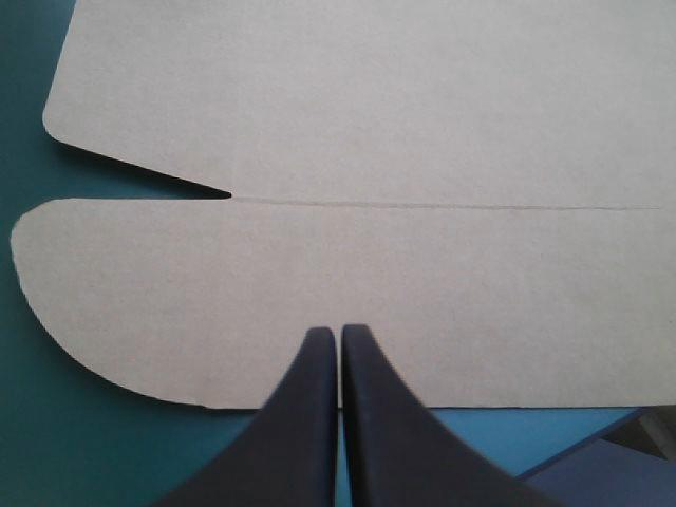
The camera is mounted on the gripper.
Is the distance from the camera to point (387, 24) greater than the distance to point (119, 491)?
Yes.
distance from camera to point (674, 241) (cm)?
26.7
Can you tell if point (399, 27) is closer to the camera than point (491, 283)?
No.
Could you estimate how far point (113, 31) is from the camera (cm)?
30.7
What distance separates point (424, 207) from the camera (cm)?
26.7
